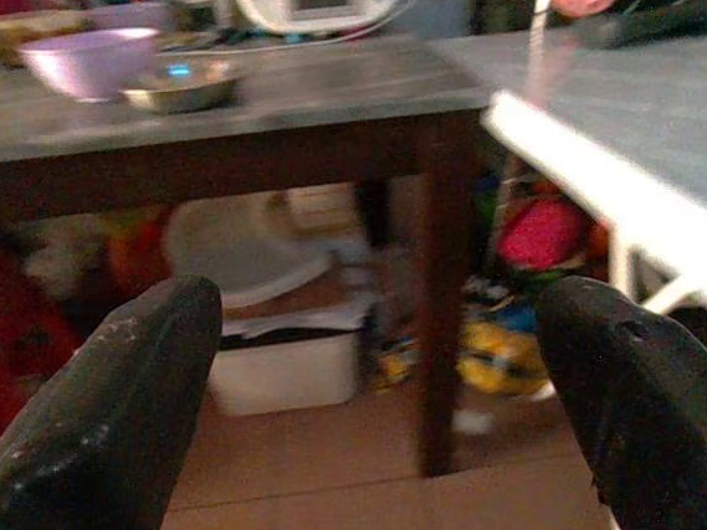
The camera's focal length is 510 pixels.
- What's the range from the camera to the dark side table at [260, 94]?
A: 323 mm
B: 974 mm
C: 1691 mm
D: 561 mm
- D
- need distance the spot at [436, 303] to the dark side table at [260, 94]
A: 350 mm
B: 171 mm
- A
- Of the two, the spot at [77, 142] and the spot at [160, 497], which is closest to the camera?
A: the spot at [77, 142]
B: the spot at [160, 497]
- B
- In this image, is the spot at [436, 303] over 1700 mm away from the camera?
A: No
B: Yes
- A
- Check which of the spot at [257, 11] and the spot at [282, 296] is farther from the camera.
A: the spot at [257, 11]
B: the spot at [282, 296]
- B
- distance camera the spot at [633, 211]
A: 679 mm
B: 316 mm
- B
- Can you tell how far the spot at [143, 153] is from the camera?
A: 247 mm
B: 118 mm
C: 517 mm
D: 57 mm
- C
